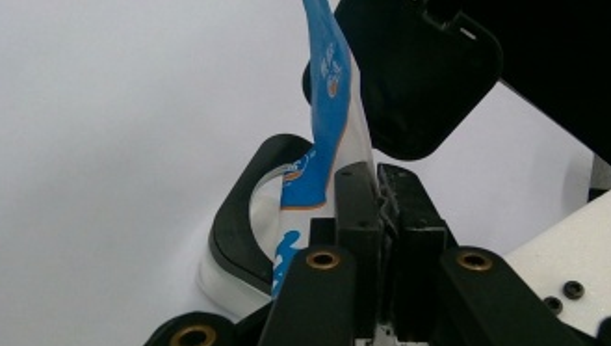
How much extra depth does the point at column 444, row 196 have over the black container near column 238, row 220 in inches? Answer in a sentence.
I'd say 5.9 inches.
